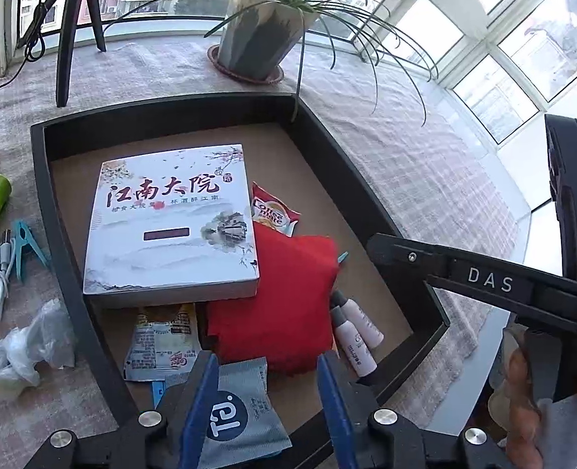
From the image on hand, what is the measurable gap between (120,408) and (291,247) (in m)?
0.170

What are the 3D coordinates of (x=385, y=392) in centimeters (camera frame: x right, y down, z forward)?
(8.3, 12.8, 22.3)

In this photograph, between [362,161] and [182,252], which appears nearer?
[182,252]

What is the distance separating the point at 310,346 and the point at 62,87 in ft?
1.235

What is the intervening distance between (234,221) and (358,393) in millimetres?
150

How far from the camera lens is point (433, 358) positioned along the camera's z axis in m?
0.336

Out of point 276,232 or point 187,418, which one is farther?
point 276,232

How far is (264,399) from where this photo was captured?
0.630 feet

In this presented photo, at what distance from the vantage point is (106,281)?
17.1 cm

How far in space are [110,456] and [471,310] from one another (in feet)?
1.682

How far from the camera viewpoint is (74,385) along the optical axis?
6.28 inches

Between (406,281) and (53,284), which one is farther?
(406,281)

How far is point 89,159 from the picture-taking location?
249 millimetres

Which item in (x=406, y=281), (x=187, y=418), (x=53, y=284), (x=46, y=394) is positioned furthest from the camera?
(x=406, y=281)

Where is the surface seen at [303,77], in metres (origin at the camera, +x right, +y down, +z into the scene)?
(0.031, -0.296, 0.526)

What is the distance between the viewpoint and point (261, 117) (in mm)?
377

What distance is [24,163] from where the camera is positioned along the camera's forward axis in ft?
0.704

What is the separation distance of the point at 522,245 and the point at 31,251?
3.533 ft

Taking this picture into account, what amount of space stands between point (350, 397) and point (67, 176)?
11.30 inches

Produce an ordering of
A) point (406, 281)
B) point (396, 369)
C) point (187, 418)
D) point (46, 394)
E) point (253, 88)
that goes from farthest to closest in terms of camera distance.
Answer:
point (253, 88)
point (406, 281)
point (396, 369)
point (46, 394)
point (187, 418)

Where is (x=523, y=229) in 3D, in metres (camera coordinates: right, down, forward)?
(0.809, -0.048, 0.836)

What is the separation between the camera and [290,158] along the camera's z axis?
37.9cm

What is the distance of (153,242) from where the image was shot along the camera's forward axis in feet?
0.626
